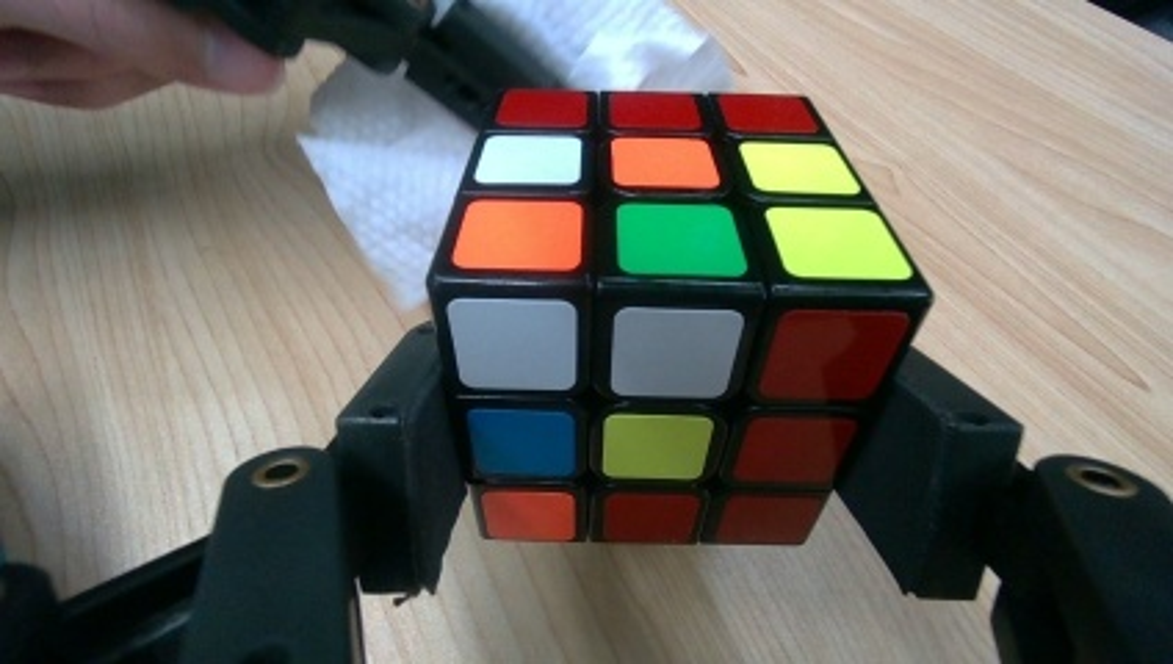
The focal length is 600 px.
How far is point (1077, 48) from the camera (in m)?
0.276
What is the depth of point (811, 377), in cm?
7.0
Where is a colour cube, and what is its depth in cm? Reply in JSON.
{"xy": [679, 286], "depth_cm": 6.1}
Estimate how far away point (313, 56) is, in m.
0.258
